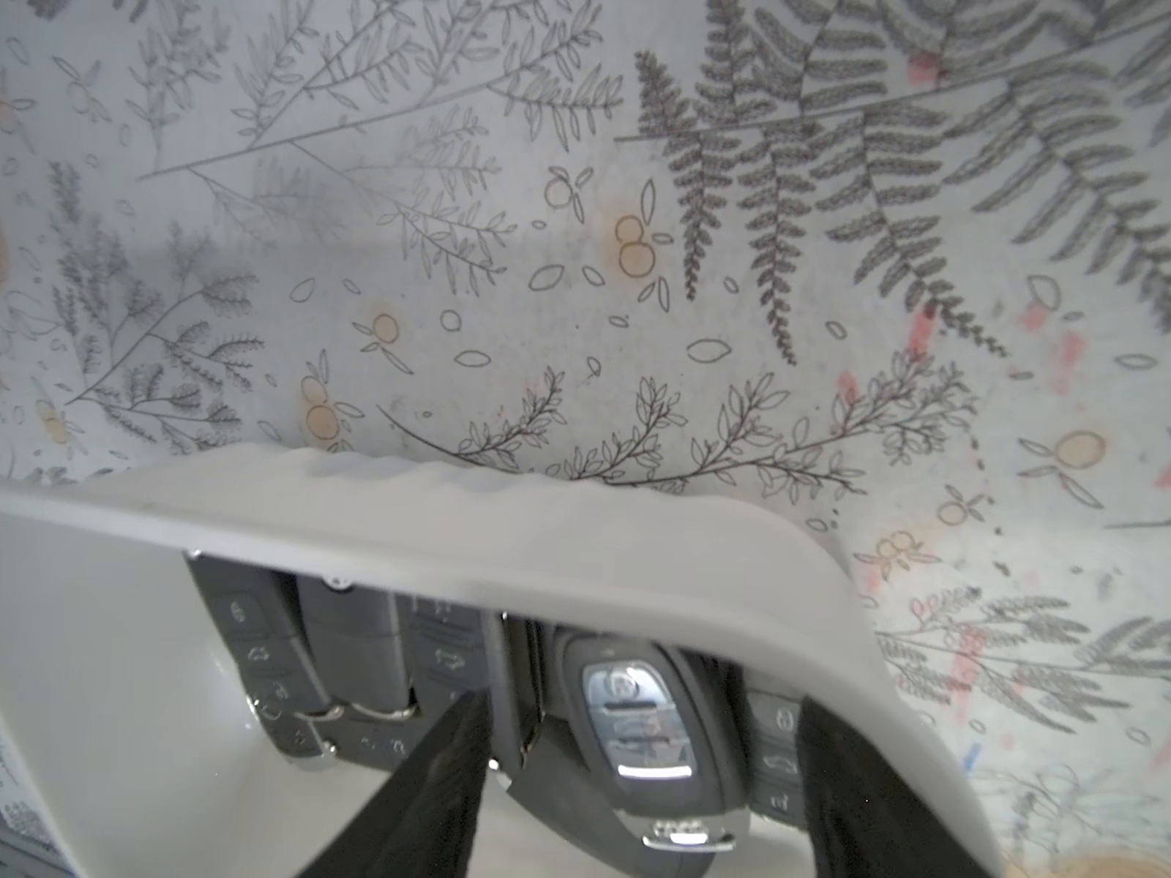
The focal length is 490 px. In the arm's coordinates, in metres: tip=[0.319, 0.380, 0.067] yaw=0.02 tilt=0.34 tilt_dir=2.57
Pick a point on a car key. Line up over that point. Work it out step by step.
Car key: pixel (644, 729)
Where the gripper would land: (694, 578)
Gap right in the image ≈ -0.006 m
Gap up in the image ≈ -0.024 m
Image right, in the arm's axes = (cos(yaw), sin(yaw)) = (cos(0.02), sin(0.02)) = (1.000, 0.020)
Image up, in the arm's axes = (-sin(yaw), cos(yaw)) = (-0.020, 1.000)
Move = gap right × image right + gap up × image up = -0.006 × (1.000, 0.020) + (-0.024) × (-0.020, 1.000) = (-0.006, -0.024) m
Goal = tip + move = (0.319, 0.380) + (-0.006, -0.024) = (0.313, 0.356) m
Distance to move = √((-0.006)² + (-0.024)²) = 0.025 m
Lined up to begin with (within 0.02 m)? 0.025 ≥ 0.02, so no
